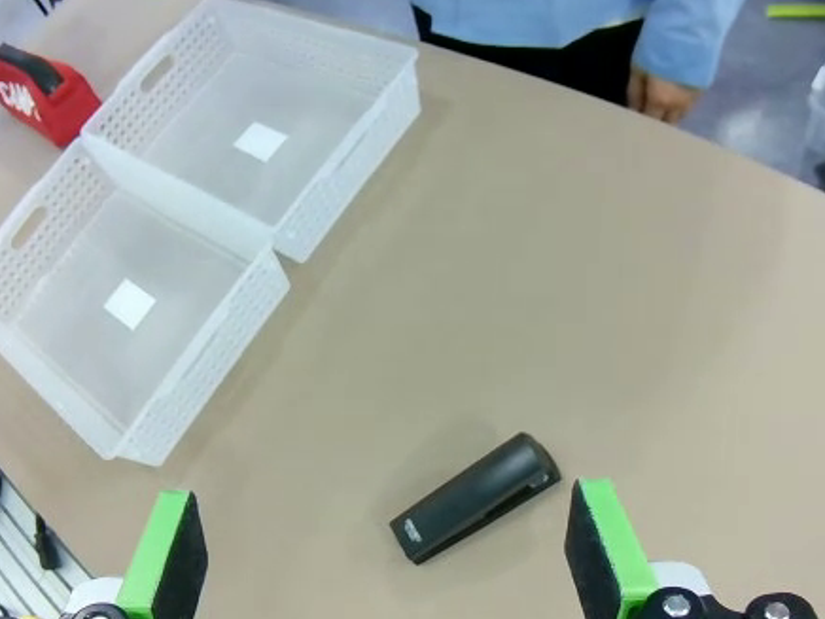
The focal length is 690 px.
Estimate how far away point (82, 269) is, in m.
0.664
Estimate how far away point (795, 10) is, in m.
1.688
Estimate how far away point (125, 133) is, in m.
0.693
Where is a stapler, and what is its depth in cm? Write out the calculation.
Location: (473, 495)
Endpoints: (399, 546), (547, 451)
Size in pixels = √((547 − 399)² + (546 − 451)²) = 176 px
True size ≈ 11.6 cm
Depth = focal length × true size ÷ size in pixels = 690 × 11.6 ÷ 176 = 45.5 cm
